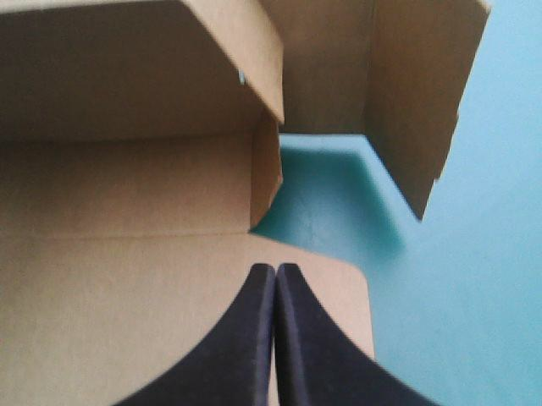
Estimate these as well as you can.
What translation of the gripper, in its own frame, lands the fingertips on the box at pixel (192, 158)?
left 0.077 meters, then down 0.048 meters, then forward 0.284 meters
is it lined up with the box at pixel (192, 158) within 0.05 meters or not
nope
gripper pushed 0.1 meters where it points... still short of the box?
yep
